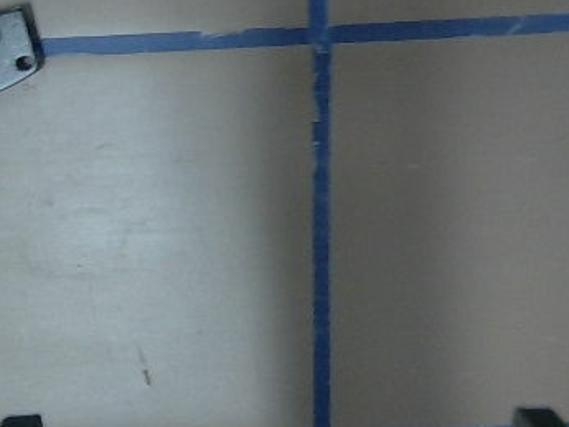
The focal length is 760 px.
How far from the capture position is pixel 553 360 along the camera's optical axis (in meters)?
0.47

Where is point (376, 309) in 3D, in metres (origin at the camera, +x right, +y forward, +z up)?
(0.052, 0.453, -0.055)

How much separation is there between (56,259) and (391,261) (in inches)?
7.50

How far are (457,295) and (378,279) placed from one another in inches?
1.84

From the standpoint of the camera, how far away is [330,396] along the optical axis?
18.37 inches

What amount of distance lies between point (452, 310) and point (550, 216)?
76 millimetres

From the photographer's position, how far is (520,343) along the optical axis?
1.527ft

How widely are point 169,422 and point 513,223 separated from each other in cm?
23.2

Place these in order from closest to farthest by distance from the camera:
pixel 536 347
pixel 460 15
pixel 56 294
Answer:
pixel 460 15 < pixel 56 294 < pixel 536 347

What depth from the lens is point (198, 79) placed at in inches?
16.03

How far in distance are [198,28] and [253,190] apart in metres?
0.09

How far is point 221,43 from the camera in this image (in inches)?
15.85

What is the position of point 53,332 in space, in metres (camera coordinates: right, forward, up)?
(-0.135, 0.443, -0.069)

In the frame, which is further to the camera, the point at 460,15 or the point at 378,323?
the point at 378,323

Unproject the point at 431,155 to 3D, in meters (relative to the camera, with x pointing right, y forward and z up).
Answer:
(0.080, 0.429, 0.032)

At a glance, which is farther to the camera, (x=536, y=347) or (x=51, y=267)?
(x=536, y=347)

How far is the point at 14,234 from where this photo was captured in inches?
16.70

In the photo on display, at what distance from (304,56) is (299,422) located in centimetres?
21.8

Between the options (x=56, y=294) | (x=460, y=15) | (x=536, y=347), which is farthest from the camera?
(x=536, y=347)

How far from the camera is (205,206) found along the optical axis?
42.8cm

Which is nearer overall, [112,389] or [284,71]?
[284,71]

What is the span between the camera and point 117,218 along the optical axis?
426mm

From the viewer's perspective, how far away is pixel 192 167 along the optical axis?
42.1 cm
